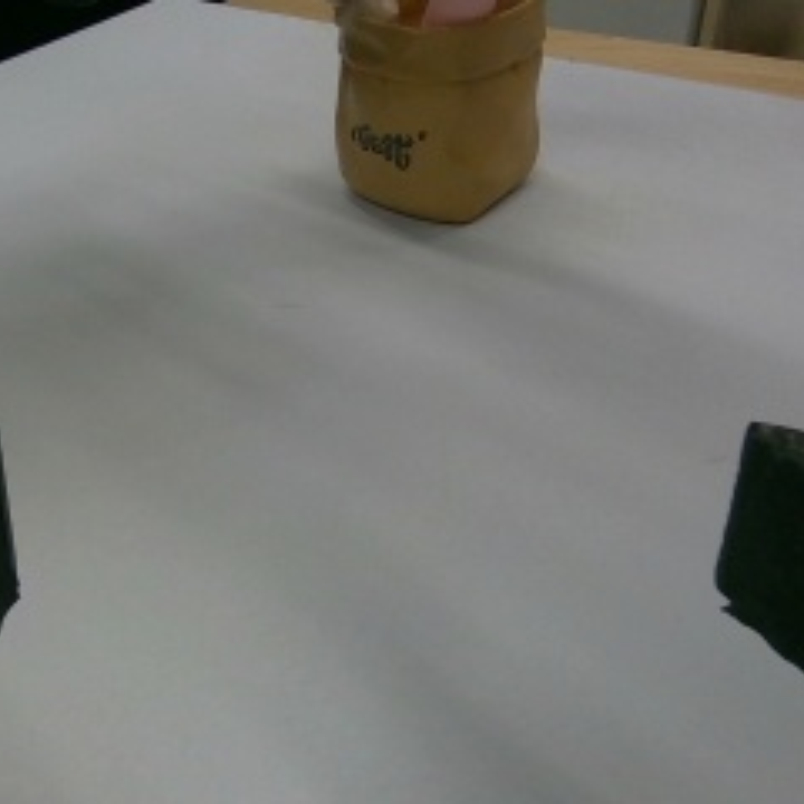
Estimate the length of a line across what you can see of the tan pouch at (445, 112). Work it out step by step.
Actual span ≈ 7.9 cm
Endpoints: (336, 112), (537, 112)
Span in pixels = 537 - 336 = 201 px
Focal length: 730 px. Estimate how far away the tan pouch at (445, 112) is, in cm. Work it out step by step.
Distance = focal length × actual span / span in pixels = 730 × 7.9 / 201 = 28.7 cm
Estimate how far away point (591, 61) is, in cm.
43.7
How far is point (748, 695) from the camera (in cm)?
14.7
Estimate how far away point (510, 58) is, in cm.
25.8
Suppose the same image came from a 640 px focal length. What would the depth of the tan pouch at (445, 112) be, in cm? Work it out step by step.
Distance = focal length × actual span / span in pixels = 640 × 7.9 / 201 = 25.2 cm
